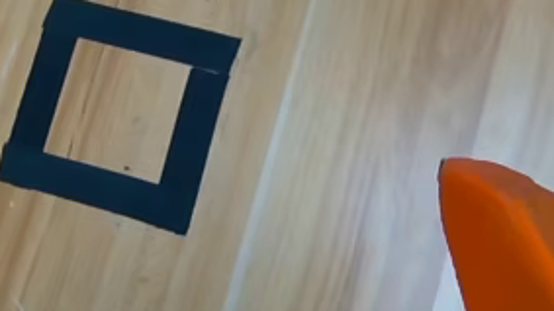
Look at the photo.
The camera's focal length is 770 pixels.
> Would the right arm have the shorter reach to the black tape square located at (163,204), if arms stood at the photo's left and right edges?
No
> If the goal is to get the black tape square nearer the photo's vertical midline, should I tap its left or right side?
Left
